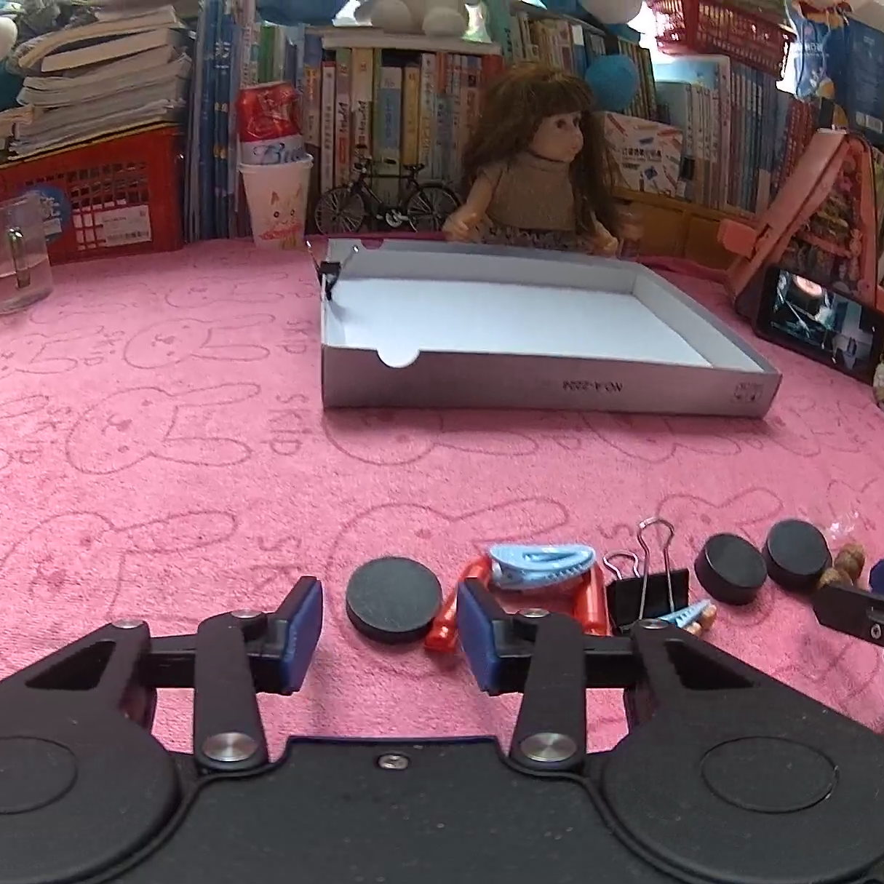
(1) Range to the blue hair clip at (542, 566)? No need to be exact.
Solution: approximately 19 cm
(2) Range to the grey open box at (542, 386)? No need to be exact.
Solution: approximately 28 cm
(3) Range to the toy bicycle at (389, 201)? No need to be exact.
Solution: approximately 59 cm
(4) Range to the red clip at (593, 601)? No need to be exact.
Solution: approximately 18 cm
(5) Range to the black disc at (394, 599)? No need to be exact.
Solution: approximately 18 cm
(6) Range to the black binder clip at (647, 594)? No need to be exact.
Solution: approximately 18 cm
